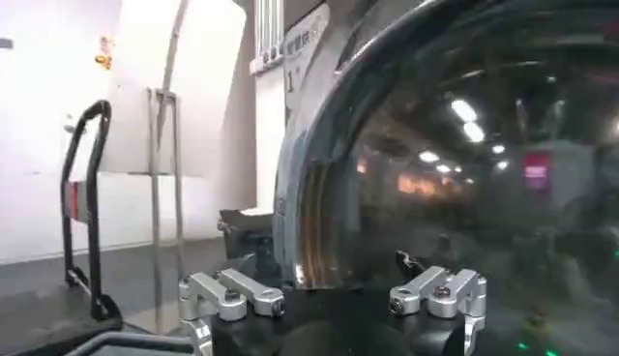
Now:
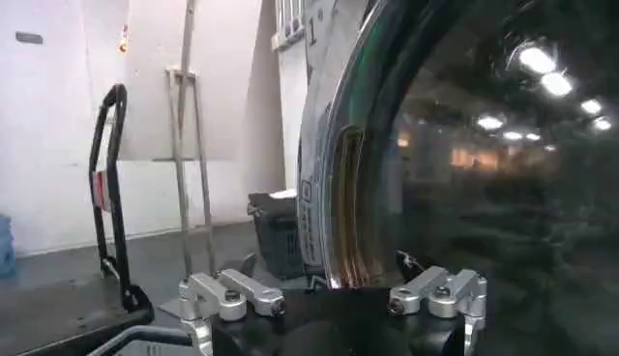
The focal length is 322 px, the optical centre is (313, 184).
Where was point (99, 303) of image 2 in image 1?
[64, 313]
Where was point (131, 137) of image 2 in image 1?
[110, 150]
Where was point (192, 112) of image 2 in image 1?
[171, 129]
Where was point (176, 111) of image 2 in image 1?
[155, 128]
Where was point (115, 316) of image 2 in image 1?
[83, 325]
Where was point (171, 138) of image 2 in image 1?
[149, 154]
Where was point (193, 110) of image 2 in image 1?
[172, 127]
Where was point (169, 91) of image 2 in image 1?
[150, 108]
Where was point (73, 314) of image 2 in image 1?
[37, 324]
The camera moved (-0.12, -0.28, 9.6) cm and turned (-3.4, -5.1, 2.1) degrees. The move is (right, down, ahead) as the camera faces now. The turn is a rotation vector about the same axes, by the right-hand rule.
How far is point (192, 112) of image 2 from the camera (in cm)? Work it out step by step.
Match in image 1: (171, 129)
Lens distortion: small
Without the rotation = (171, 129) rotated by (3.4, 5.1, -2.1) degrees = (200, 116)
Shift in x = 200 - 192 = 8 px, too small to triangulate
Estimated depth ≈ 131.5 cm
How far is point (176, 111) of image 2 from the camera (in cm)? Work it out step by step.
Match in image 1: (155, 128)
Lens distortion: small
Without the rotation = (155, 128) rotated by (3.4, 5.1, -2.1) degrees = (185, 116)
Shift in x = 185 - 176 = 9 px, too small to triangulate
Estimated depth ≈ 126.7 cm
